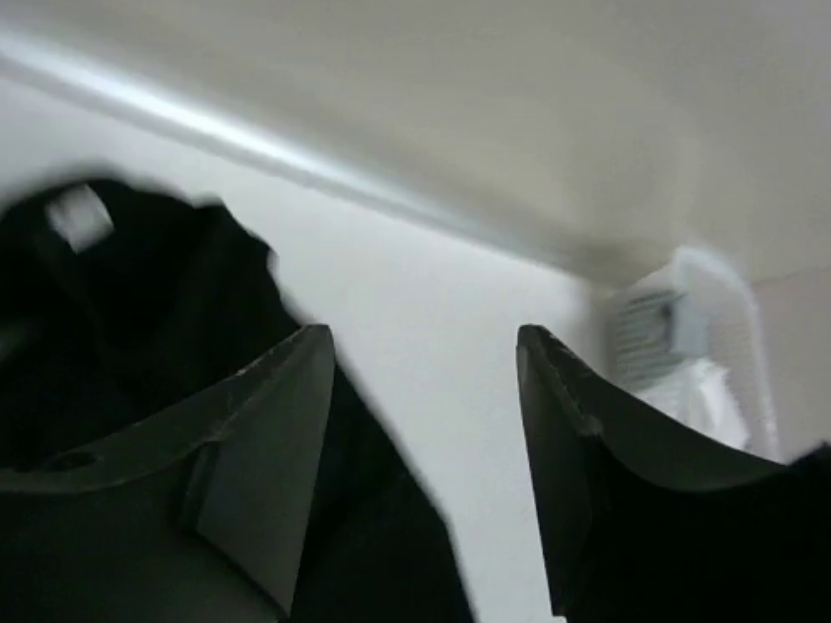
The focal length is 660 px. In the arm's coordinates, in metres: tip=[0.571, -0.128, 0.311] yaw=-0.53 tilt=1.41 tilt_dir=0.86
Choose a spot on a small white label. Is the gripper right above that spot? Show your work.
Small white label: pixel (80, 216)
Spot straight below the gripper: (13, 466)
Gap right in the image: about -0.007 m, after correcting for the viewing angle (in raw pixels, the point is right of the landing spot)
Gap up in the image: about 0.125 m
Image right, in the arm's axes = (cos(yaw), sin(yaw)) = (cos(-0.53), sin(-0.53)) = (0.863, -0.506)
Image up, in the arm's axes = (-sin(yaw), cos(yaw)) = (0.506, 0.863)
Move = gap right * image right + gap up * image up = -0.007 * (0.863, -0.506) + 0.125 * (0.506, 0.863) = (0.057, 0.111) m
Goal = tip + move = (0.571, -0.128) + (0.057, 0.111) = (0.628, -0.017) m
Distance to move = sqrt(0.057^2 + 0.111^2) = 0.125 m
Lined up (within 0.02 m)? 0.125 >= 0.02, so no
